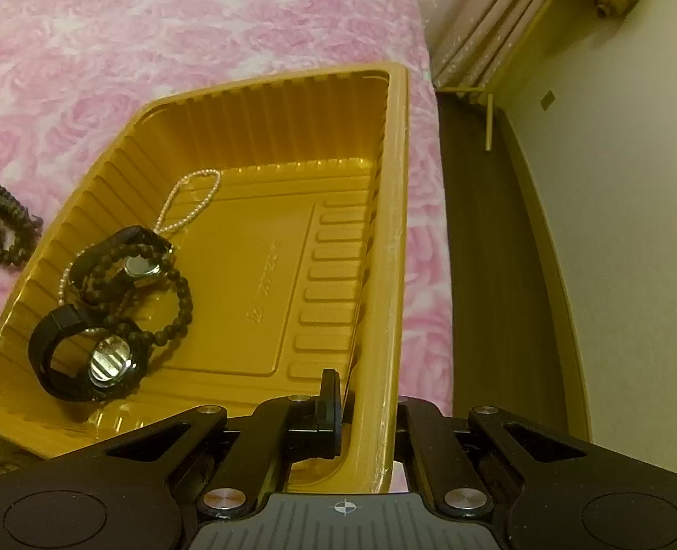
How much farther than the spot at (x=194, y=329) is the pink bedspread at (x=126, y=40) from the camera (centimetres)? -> approximately 20.6 cm
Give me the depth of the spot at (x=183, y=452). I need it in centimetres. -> approximately 6.6 cm
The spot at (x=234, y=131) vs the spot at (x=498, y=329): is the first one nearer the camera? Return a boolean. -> true
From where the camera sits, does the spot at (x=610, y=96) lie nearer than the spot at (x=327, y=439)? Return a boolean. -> false
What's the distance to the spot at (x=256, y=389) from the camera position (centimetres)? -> approximately 18.8 cm
